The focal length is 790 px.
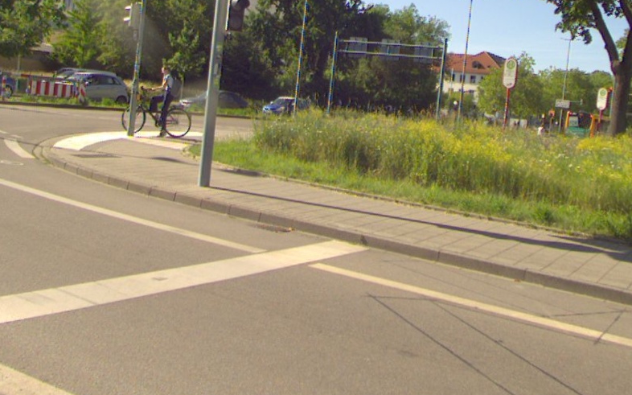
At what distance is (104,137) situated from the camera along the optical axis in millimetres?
18327

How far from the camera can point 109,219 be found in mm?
9234

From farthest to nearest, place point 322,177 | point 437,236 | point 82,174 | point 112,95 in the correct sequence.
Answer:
1. point 112,95
2. point 322,177
3. point 82,174
4. point 437,236

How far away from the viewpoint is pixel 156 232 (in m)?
8.79

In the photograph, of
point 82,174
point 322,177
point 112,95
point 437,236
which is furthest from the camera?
point 112,95

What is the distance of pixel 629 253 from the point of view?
10.6m

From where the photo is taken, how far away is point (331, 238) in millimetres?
10029

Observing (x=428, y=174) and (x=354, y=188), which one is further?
(x=428, y=174)

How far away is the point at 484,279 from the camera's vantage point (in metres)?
8.53

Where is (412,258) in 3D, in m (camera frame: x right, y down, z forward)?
(1.12, 0.68, 9.44)

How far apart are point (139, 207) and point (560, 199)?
6.90m

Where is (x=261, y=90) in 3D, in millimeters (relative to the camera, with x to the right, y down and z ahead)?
(-5430, -10263, 78049)

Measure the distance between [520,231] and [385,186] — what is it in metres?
2.97

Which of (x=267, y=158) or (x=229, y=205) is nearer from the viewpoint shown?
(x=229, y=205)

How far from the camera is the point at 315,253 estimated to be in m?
8.85

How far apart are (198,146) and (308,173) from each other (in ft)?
14.0

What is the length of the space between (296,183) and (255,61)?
219ft

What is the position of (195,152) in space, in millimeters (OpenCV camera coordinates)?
(-2494, -911, 16365)

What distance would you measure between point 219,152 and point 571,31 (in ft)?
46.5

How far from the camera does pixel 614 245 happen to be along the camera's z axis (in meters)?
11.1

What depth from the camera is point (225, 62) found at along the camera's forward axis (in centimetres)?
7869

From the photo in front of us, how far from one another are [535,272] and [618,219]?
11.7 feet

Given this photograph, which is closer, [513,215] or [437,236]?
[437,236]
